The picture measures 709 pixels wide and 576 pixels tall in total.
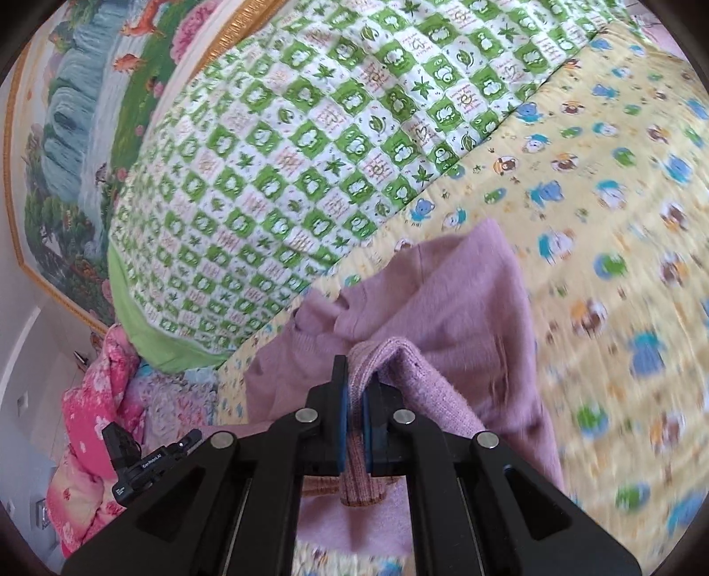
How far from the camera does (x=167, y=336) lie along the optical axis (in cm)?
56.1

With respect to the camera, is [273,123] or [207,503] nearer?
[207,503]

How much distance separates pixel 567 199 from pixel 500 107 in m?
0.167

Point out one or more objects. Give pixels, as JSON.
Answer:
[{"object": "framed painting", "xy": [80, 111]}]

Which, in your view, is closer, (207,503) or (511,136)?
(207,503)

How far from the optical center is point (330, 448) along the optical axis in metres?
0.070

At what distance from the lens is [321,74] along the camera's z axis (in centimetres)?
25.8

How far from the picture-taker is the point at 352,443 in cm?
9.2

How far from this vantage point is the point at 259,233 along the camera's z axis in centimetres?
39.4

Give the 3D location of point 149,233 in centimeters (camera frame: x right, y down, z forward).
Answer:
(-38.0, -10.8, 40.1)

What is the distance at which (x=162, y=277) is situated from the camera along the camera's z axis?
45.1cm

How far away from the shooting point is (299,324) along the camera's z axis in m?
0.399

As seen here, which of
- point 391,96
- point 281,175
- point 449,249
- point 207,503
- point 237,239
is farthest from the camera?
point 237,239

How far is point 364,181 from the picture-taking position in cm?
35.2

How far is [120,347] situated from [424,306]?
0.880 meters

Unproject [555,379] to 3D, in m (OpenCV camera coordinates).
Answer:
(0.155, 0.068, 0.158)

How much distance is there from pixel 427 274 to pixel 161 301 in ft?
1.806

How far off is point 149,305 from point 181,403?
309 millimetres
